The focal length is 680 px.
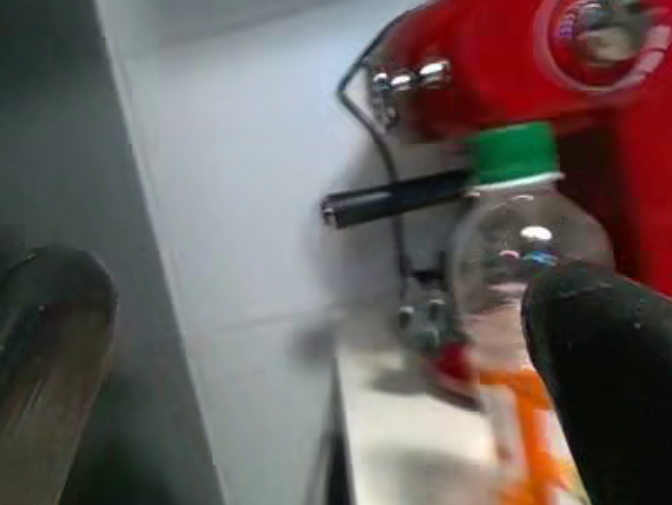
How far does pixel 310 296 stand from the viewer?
664 mm

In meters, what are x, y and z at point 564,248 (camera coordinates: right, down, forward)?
(0.083, -0.002, 0.261)

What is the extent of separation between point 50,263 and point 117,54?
598mm

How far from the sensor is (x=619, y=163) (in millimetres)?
445

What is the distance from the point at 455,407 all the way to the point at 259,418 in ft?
0.876

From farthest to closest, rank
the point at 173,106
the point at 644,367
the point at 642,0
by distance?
the point at 173,106, the point at 642,0, the point at 644,367

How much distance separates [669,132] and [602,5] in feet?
0.294

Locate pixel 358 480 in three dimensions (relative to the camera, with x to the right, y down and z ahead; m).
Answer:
(0.012, 0.128, 0.390)

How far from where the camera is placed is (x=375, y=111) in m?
0.493

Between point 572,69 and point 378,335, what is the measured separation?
0.305 meters

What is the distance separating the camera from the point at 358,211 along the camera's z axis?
1.719 feet

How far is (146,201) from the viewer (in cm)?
64.2

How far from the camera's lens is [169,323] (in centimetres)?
63.1

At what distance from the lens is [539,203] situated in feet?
0.859

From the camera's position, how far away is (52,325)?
7.4cm

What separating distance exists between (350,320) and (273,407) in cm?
11.5

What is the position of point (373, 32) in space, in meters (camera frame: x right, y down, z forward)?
(0.034, -0.203, 0.627)

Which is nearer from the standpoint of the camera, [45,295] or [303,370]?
[45,295]

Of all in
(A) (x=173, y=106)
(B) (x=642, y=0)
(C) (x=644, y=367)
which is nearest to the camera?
(C) (x=644, y=367)

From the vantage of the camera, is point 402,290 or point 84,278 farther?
point 402,290

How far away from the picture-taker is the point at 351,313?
26.30 inches

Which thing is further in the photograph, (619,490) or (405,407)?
(405,407)

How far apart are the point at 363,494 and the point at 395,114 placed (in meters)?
0.251
